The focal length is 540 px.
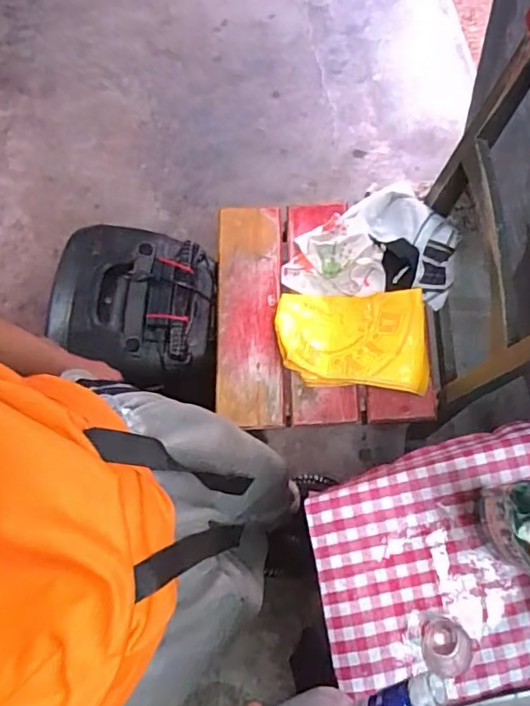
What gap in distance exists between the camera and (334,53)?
1.50m

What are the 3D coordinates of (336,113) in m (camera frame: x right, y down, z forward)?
(0.218, -0.674, 1.481)

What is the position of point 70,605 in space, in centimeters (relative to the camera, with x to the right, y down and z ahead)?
(-11.7, 16.0, 37.8)

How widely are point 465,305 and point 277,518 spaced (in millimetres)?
700

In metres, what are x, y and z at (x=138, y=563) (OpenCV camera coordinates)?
(-0.088, 0.159, 0.438)

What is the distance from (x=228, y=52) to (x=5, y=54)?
0.68 metres

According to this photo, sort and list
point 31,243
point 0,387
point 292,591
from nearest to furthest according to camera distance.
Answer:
point 0,387 → point 292,591 → point 31,243

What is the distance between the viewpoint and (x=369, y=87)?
1467 mm

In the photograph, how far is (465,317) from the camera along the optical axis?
128.2cm

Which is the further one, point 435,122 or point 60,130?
point 60,130

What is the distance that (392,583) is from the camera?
57.0 centimetres

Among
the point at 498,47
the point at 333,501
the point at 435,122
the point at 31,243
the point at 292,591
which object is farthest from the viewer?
the point at 31,243

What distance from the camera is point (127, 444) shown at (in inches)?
18.27

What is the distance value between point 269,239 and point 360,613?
25.52 inches

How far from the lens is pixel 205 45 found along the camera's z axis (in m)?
1.57

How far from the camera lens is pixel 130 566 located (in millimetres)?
424

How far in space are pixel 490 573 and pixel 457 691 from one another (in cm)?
11.7

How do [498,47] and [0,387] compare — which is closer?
[0,387]

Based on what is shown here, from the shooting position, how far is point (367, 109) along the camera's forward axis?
1448 mm

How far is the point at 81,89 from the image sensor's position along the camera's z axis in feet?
5.84

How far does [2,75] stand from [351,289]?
4.746 feet

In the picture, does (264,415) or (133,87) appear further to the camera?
(133,87)

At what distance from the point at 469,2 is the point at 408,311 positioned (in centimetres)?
138.2
